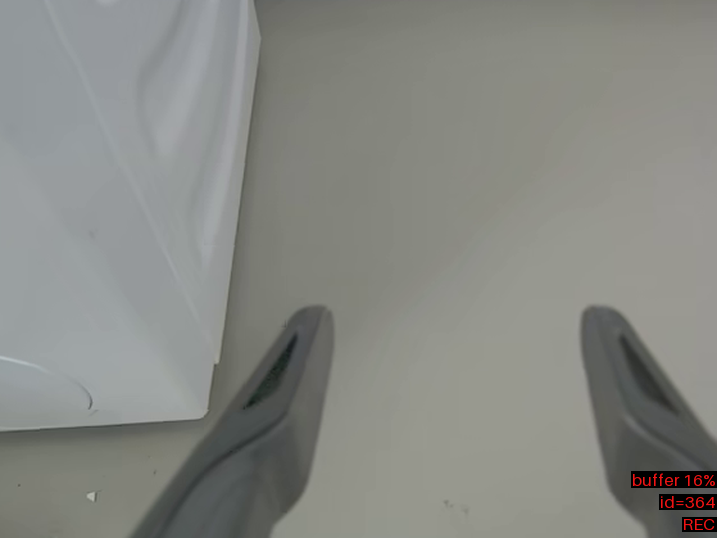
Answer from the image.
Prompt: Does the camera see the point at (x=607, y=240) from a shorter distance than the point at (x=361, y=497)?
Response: No

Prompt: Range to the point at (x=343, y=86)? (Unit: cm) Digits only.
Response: 71.8

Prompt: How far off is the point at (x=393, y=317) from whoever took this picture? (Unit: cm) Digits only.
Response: 52.2

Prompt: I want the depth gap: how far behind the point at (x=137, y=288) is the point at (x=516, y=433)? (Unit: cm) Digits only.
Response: 9.6

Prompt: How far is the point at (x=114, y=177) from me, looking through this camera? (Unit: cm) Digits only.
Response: 33.3

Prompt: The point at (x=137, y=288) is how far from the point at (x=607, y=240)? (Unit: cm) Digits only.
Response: 39.4

